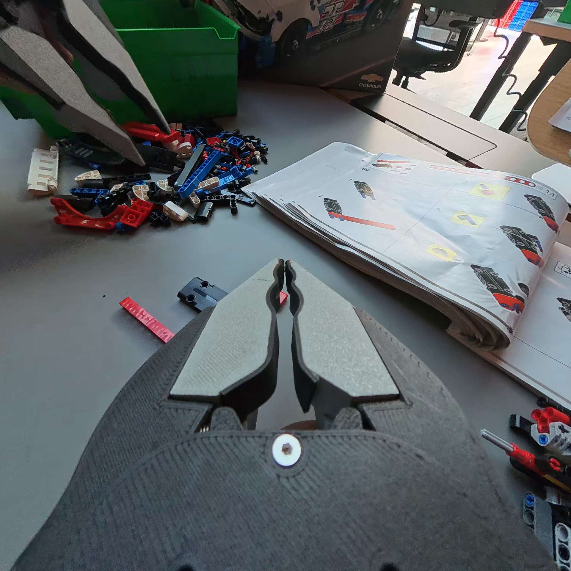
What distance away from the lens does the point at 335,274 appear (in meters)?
0.222

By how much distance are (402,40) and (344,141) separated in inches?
93.27

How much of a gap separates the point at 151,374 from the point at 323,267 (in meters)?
0.178

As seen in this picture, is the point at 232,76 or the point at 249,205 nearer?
the point at 249,205

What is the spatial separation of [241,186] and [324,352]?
0.857 feet

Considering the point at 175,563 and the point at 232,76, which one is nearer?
the point at 175,563

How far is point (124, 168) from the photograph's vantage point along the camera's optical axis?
289 mm

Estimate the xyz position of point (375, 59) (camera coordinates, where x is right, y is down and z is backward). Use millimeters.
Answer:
(173, -434, -460)

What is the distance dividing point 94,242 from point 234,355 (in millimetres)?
232

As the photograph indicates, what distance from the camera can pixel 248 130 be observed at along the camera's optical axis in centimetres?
37.2

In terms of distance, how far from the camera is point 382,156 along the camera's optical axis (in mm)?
331

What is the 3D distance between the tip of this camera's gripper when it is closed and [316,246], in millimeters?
97

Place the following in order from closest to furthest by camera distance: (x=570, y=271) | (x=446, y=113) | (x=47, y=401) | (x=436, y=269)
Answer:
(x=47, y=401)
(x=436, y=269)
(x=570, y=271)
(x=446, y=113)

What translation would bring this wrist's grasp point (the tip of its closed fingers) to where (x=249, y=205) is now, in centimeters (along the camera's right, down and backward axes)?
(-4.1, -7.6, -11.9)

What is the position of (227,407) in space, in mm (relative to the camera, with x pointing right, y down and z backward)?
(-15, 33, -64)

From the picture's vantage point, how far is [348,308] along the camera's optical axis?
3.78 inches

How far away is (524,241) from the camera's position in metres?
0.202

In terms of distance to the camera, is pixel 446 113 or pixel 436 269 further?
pixel 446 113

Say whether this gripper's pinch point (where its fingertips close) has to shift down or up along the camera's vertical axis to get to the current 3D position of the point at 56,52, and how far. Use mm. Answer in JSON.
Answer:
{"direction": "up", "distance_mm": 154}

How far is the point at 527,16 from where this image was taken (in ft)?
10.773

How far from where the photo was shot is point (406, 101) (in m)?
0.487

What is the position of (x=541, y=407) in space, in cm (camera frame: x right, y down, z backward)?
(17.0, 8.1, -15.9)

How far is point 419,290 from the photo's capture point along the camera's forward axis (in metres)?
0.189

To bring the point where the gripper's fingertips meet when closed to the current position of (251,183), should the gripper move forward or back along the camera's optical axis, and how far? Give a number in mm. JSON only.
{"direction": "forward", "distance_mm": 144}

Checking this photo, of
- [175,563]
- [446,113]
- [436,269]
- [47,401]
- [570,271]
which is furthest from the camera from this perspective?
[446,113]

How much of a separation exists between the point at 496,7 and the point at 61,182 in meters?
1.886

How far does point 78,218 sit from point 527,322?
41.4cm
